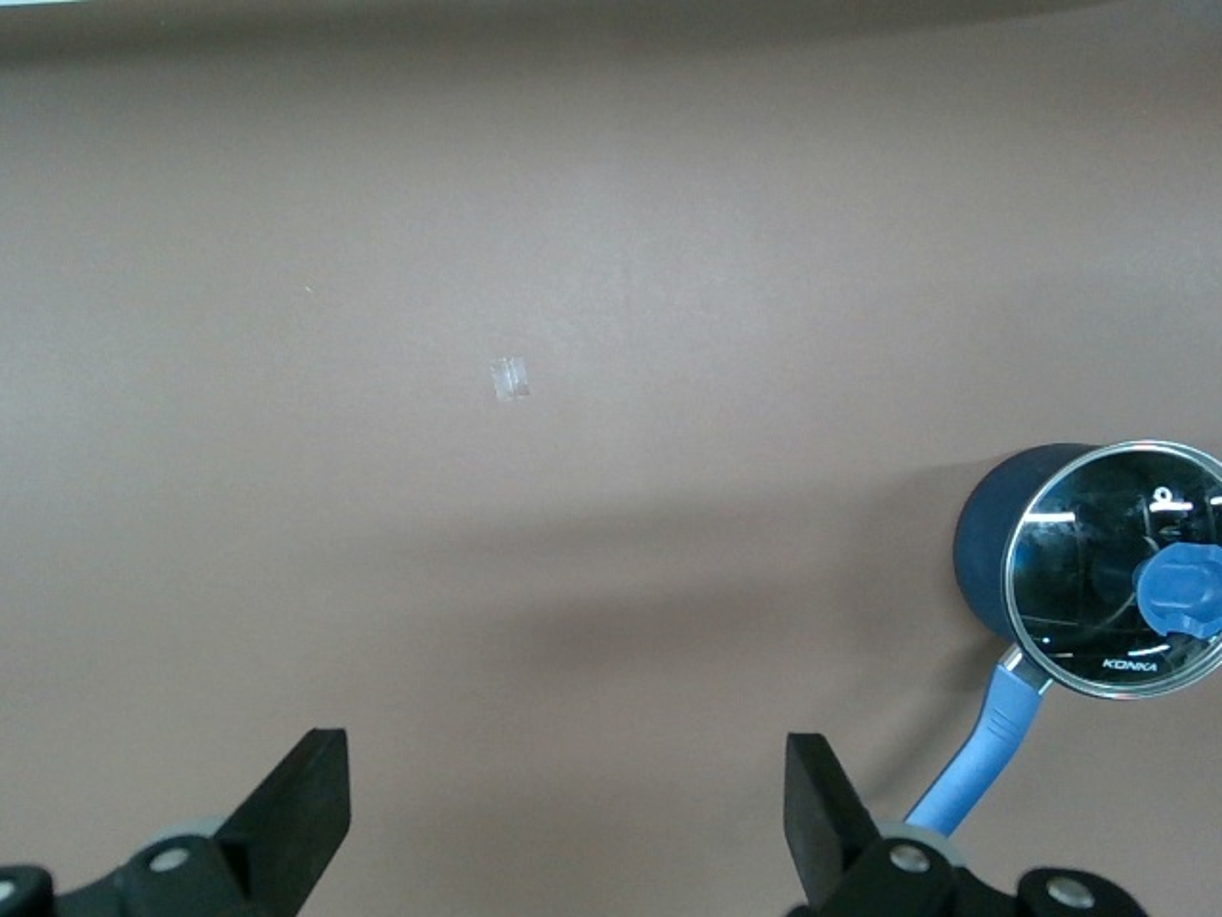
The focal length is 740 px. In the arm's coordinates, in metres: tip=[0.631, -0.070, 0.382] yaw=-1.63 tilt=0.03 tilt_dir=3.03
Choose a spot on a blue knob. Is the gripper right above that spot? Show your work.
Blue knob: pixel (1180, 577)
Going straight down, the gripper lands at: (604, 486)
Error right in the image ≈ 0.339 m
Error up in the image ≈ -0.043 m
Image right, in the arm's axes = (cos(yaw), sin(yaw)) = (cos(-1.63), sin(-1.63)) = (-0.059, -0.998)
Image up, in the arm's axes = (-sin(yaw), cos(yaw)) = (0.998, -0.059)
Move = error right × image right + error up × image up = 0.339 × (-0.059, -0.998) + (-0.043) × (0.998, -0.059) = (-0.063, -0.336) m
Goal = tip + move = (0.631, -0.070) + (-0.063, -0.336) = (0.568, -0.406) m
Length of the move = √((-0.063)² + (-0.336)²) = 0.342 m
Lined up (within 0.02 m)? 0.342 ≥ 0.02, so no
